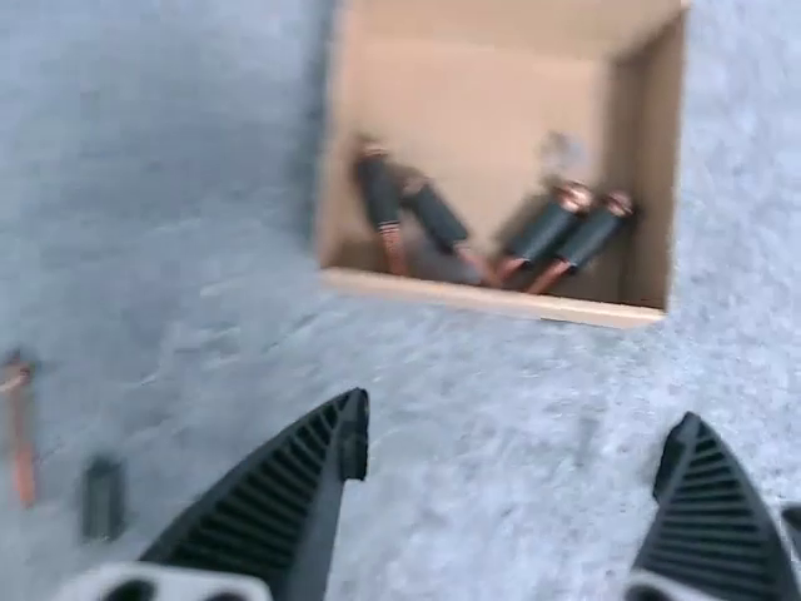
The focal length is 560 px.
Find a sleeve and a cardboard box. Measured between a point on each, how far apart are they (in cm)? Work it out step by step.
Sleeve: pixel (104, 495), depth ≈ 29.0 cm
Cardboard box: pixel (501, 302), depth ≈ 25.3 cm
Gap across the image ≈ 22.1 cm
Depth gap = 29.0 − 25.3 = 3.7 cm
Distance = √(gap across the image² + depth gap²) = √(22.1² + 3.7²) = 22.4 cm
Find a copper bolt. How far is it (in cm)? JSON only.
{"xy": [19, 427], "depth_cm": 29.3}
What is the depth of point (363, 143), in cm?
30.5
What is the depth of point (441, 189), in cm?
30.4
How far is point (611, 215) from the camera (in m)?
0.29
